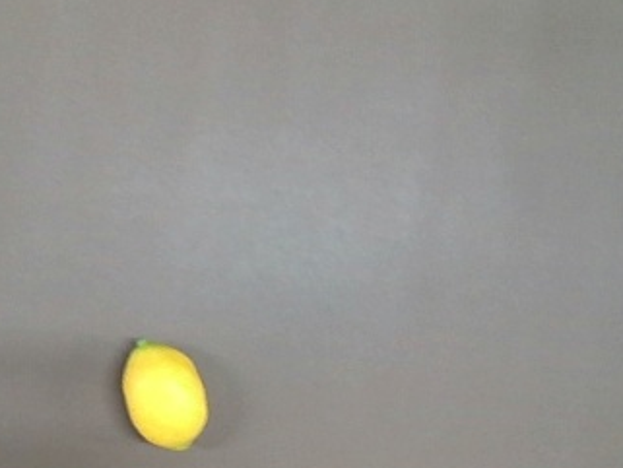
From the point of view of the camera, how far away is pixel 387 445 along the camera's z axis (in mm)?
633

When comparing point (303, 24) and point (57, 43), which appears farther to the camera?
point (303, 24)

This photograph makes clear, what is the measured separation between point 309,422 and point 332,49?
30.9 centimetres

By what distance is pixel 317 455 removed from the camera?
0.621m

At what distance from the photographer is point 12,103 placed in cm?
58.8

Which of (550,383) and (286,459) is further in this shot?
(550,383)

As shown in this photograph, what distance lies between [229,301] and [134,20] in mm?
238

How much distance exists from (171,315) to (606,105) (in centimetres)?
41.3

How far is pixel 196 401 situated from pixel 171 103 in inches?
9.40

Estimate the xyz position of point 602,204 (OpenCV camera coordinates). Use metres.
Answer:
(0.250, -0.023, 0.679)

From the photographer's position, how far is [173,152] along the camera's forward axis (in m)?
0.611

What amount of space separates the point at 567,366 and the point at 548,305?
0.056 metres

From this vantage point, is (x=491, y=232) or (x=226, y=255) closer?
(x=226, y=255)

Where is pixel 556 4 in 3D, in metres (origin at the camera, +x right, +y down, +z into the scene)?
(0.205, -0.192, 0.679)

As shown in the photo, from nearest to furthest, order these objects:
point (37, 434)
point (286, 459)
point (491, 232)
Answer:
point (37, 434)
point (286, 459)
point (491, 232)

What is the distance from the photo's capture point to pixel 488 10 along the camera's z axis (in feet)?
2.188

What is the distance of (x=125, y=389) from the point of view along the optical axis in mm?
564

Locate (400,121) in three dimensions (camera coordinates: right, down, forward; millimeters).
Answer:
(73, -92, 648)

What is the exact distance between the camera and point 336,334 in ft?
2.063

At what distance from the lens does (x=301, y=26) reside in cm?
63.6

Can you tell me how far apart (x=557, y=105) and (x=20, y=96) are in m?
0.447

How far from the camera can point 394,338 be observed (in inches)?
25.13

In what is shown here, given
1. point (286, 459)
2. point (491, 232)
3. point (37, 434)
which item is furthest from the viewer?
point (491, 232)
